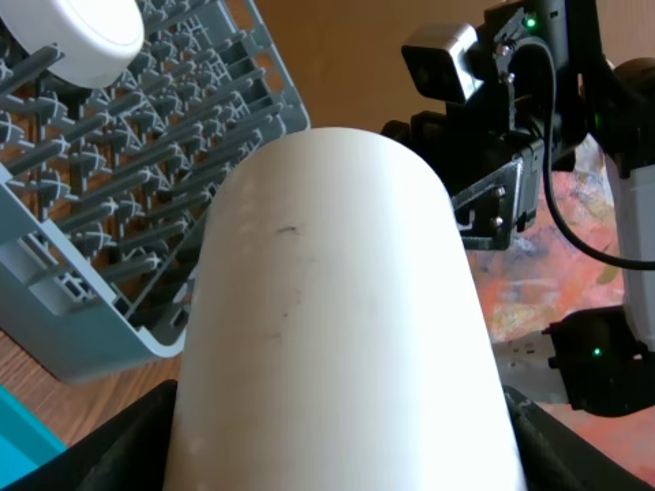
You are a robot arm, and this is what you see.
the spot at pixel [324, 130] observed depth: 10.6 cm
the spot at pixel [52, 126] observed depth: 39.2 cm
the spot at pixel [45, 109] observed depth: 37.5 cm
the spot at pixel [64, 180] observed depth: 39.9 cm
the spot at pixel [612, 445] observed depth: 132.7 cm
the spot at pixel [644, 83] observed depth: 29.8 cm
